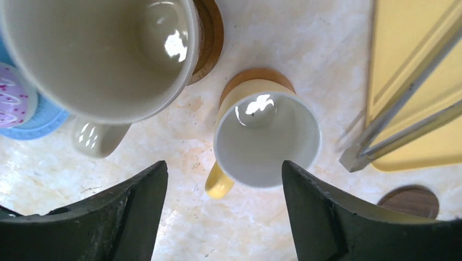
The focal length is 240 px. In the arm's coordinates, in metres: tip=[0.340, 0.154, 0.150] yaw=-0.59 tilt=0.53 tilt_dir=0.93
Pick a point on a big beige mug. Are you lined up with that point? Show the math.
Big beige mug: pixel (104, 53)
Going straight down, the gripper lands at: (224, 146)
Gap right in the image ≈ -0.086 m
Gap up in the image ≈ 0.066 m
Image right, in the arm's axes = (cos(yaw), sin(yaw)) = (cos(-0.59), sin(-0.59)) = (0.831, -0.556)
Image up, in the arm's axes = (-sin(yaw), cos(yaw)) = (0.556, 0.831)
Move = gap right · image right + gap up · image up = -0.086 · (0.831, -0.556) + 0.066 · (0.556, 0.831) = (-0.035, 0.103) m
Target = tip + move = (0.340, 0.154) + (-0.035, 0.103) = (0.305, 0.257) m
Length of the move = √((-0.035)² + 0.103²) = 0.109 m
Lined up (within 0.02 m)? 0.109 ≥ 0.02, so no
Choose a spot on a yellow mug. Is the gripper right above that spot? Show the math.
Yellow mug: pixel (267, 127)
Going straight down, the gripper lands at: (224, 146)
Gap right in the image ≈ 0.050 m
Gap up in the image ≈ -0.016 m, ignoring height (the point only appears above the landing spot because of the viewpoint)
Image right, in the arm's axes = (cos(yaw), sin(yaw)) = (cos(-0.59), sin(-0.59)) = (0.831, -0.556)
Image up, in the arm's axes = (-sin(yaw), cos(yaw)) = (0.556, 0.831)
Move = gap right · image right + gap up · image up = 0.050 · (0.831, -0.556) + (-0.016) · (0.556, 0.831) = (0.033, -0.041) m
Target = tip + move = (0.340, 0.154) + (0.033, -0.041) = (0.373, 0.113) m
Length of the move = √(0.033² + (-0.041)²) = 0.053 m
Lined up (within 0.02 m)? 0.053 ≥ 0.02, so no
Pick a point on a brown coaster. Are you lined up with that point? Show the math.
Brown coaster: pixel (212, 35)
Going straight down, the gripper lands at: (224, 146)
Gap right in the image ≈ -0.010 m
Gap up in the image ≈ 0.082 m
Image right, in the arm's axes = (cos(yaw), sin(yaw)) = (cos(-0.59), sin(-0.59)) = (0.831, -0.556)
Image up, in the arm's axes = (-sin(yaw), cos(yaw)) = (0.556, 0.831)
Move = gap right · image right + gap up · image up = -0.010 · (0.831, -0.556) + 0.082 · (0.556, 0.831) = (0.037, 0.074) m
Target = tip + move = (0.340, 0.154) + (0.037, 0.074) = (0.377, 0.228) m
Length of the move = √(0.037² + 0.074²) = 0.083 m
Lined up (within 0.02 m)? 0.083 ≥ 0.02, so no
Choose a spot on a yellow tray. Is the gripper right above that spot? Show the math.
Yellow tray: pixel (413, 22)
Going straight down, the gripper lands at: (224, 146)
Gap right in the image ≈ 0.198 m
Gap up in the image ≈ 0.099 m
Image right, in the arm's axes = (cos(yaw), sin(yaw)) = (cos(-0.59), sin(-0.59)) = (0.831, -0.556)
Image up, in the arm's axes = (-sin(yaw), cos(yaw)) = (0.556, 0.831)
Move = gap right · image right + gap up · image up = 0.198 · (0.831, -0.556) + 0.099 · (0.556, 0.831) = (0.220, -0.028) m
Target = tip + move = (0.340, 0.154) + (0.220, -0.028) = (0.560, 0.126) m
Length of the move = √(0.220² + (-0.028)²) = 0.222 m
Lined up (within 0.02 m)? 0.222 ≥ 0.02, so no
